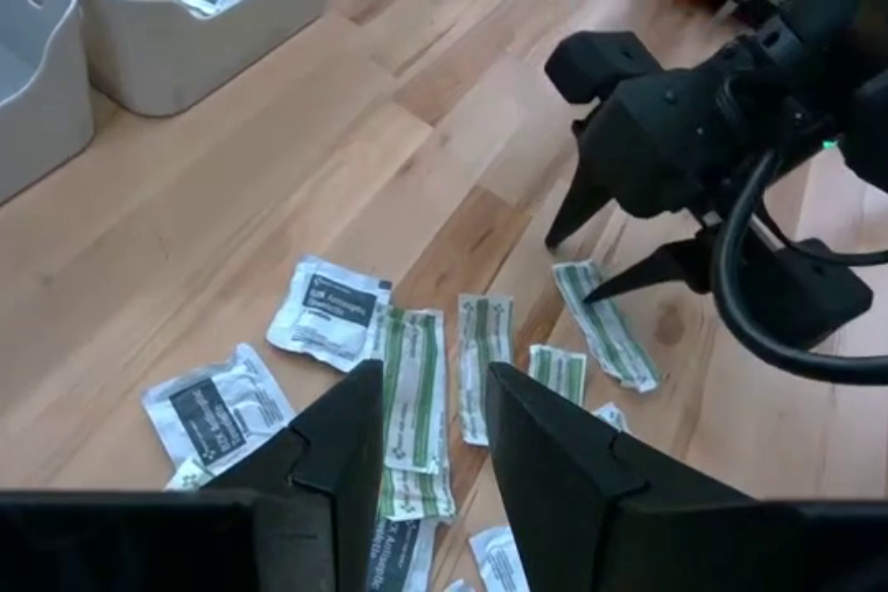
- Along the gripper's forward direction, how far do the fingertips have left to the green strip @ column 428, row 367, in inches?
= 5.9
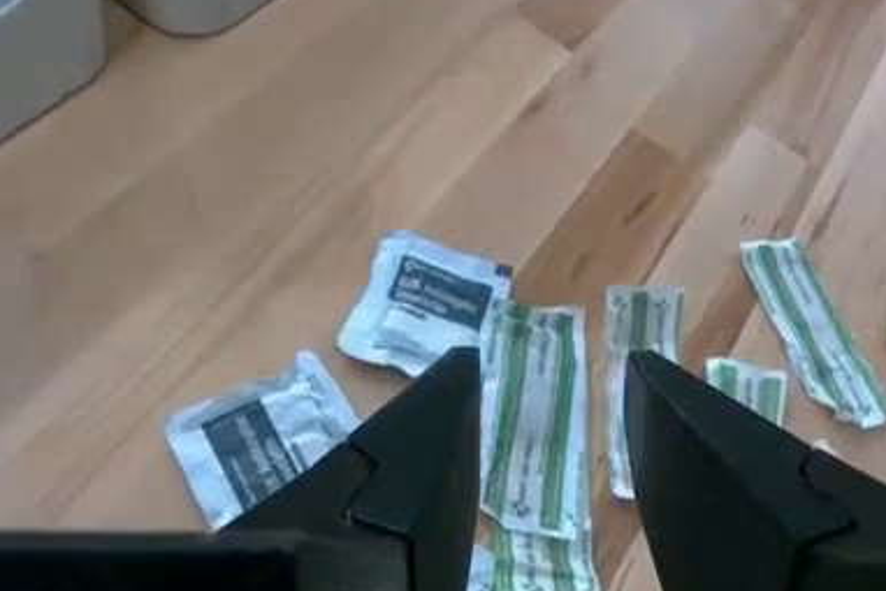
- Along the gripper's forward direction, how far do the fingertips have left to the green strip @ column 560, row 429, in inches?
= 5.3
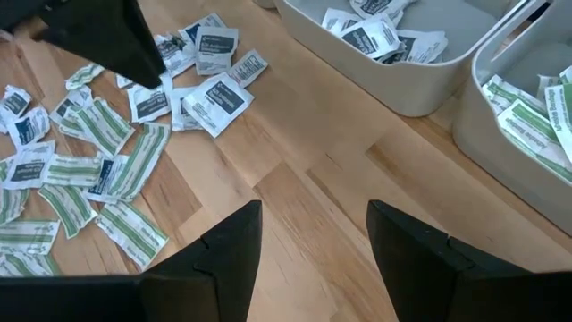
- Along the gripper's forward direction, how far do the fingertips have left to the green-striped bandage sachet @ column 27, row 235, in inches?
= 5.9
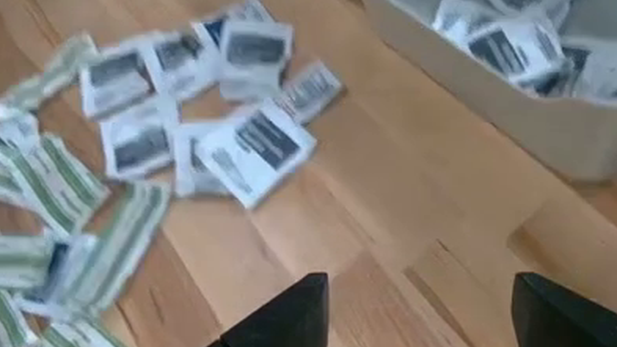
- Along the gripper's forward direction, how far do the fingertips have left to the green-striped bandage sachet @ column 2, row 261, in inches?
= 7.1
